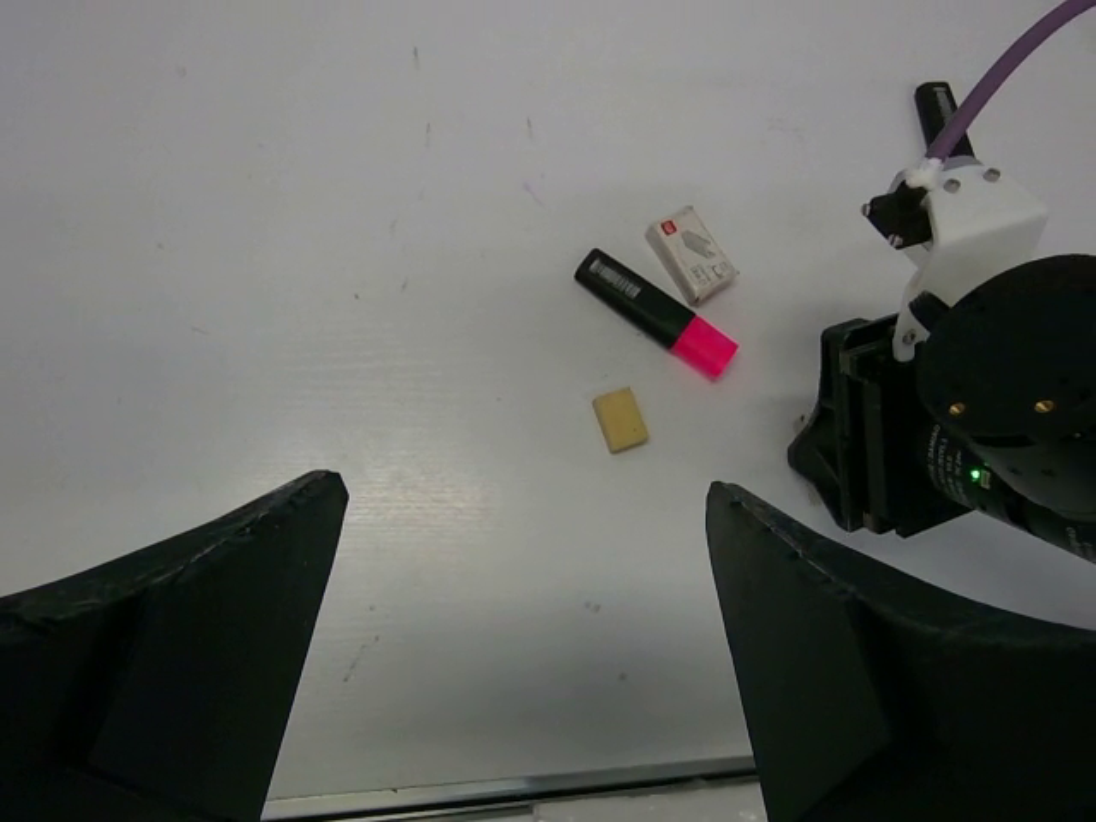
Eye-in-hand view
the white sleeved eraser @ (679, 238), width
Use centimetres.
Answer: 3.5 cm
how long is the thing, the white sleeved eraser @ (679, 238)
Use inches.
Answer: 2.1 in
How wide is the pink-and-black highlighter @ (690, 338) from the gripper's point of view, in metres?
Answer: 0.026 m
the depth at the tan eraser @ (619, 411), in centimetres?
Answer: 38.1 cm
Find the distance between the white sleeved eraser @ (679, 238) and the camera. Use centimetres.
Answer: 40.4 cm
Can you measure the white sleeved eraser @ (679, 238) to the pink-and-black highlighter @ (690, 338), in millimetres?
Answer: 63 mm
